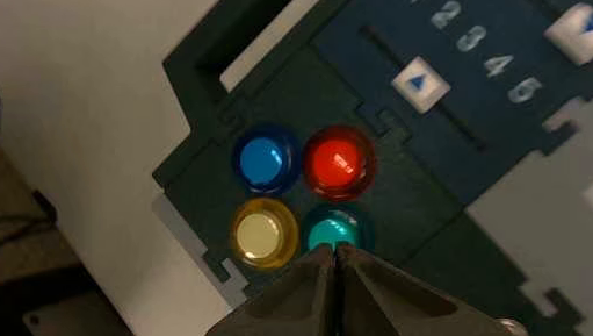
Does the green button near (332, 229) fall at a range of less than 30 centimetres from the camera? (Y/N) Y
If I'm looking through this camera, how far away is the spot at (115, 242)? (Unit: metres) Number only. 0.349
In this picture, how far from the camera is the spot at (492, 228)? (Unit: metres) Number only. 0.204
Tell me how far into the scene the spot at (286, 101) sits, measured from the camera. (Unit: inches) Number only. 9.2
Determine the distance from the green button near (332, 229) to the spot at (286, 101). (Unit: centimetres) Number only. 6.4
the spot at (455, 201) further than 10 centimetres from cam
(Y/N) Y
